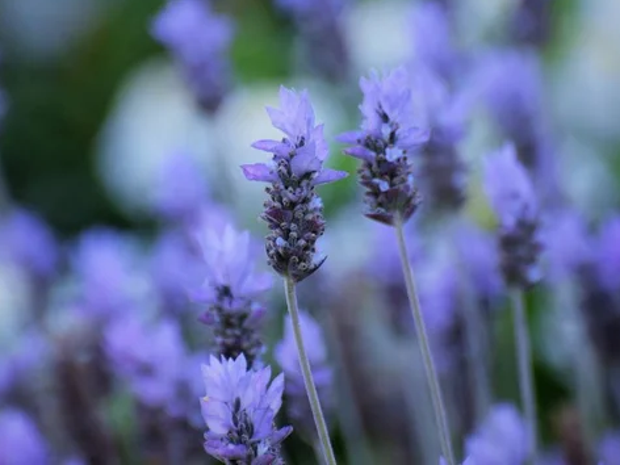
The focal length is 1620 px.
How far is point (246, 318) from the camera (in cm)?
34.6
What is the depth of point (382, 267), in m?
0.444
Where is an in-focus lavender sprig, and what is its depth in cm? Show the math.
Position in the image: (293, 187)
Opposite edges: (294, 91), (294, 281)
Size in the image = 281 - 91 = 190 px
Actual size ≈ 3.8 cm
Distance from the camera = focal length · actual size / size in the image = 1620 · 3.8 / 190 = 32.4 cm
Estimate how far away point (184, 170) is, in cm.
47.9
